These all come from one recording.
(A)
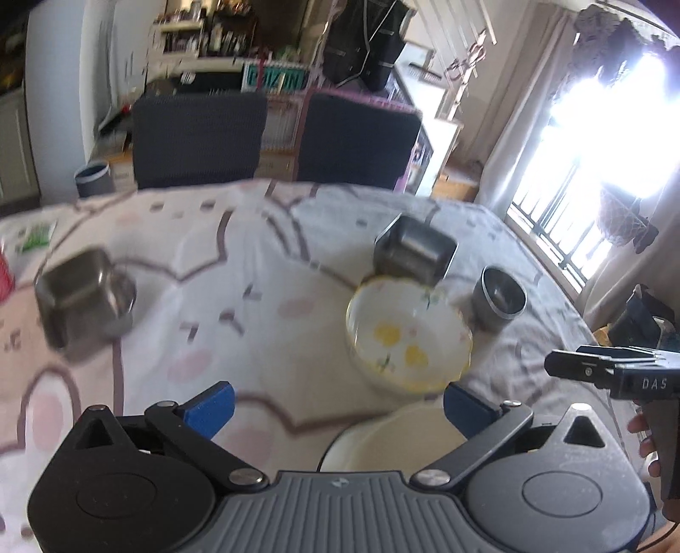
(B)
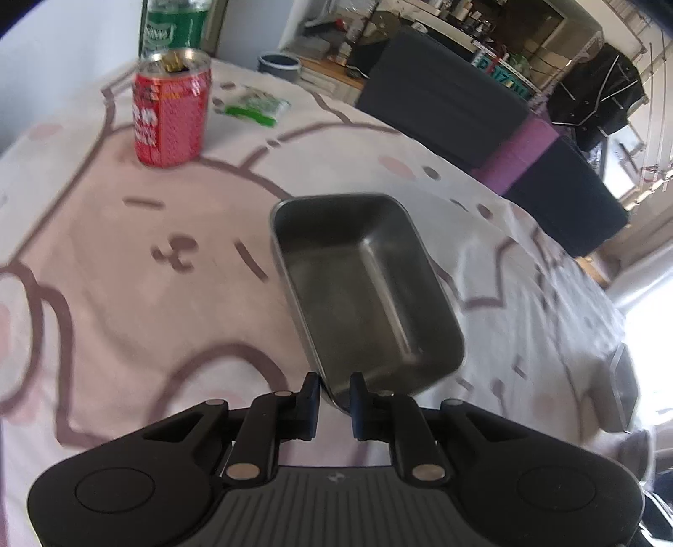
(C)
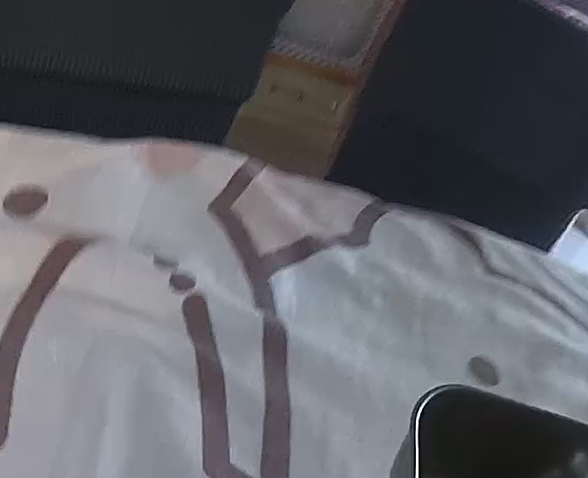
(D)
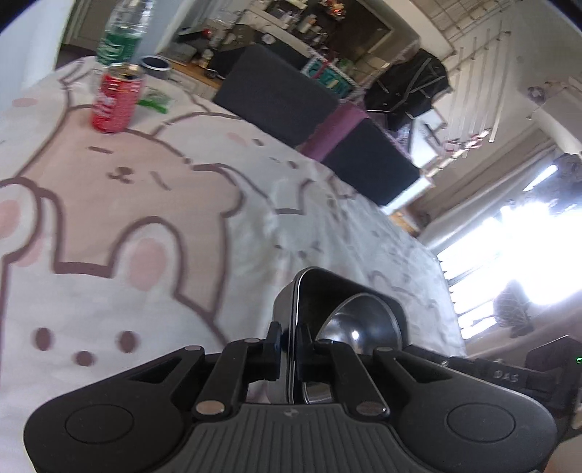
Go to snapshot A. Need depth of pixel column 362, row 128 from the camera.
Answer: roughly 94.1 centimetres
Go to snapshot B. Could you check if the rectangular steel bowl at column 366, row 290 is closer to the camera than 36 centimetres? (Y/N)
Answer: Y
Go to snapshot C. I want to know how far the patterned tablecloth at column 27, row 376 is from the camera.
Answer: roughly 24.6 centimetres
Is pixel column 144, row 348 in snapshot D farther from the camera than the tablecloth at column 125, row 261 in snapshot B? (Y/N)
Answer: Y
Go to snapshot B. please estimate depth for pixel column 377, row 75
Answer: roughly 59.2 centimetres
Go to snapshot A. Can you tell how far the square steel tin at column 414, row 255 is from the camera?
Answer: roughly 51.1 centimetres
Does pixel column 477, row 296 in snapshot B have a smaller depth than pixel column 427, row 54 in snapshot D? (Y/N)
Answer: Y
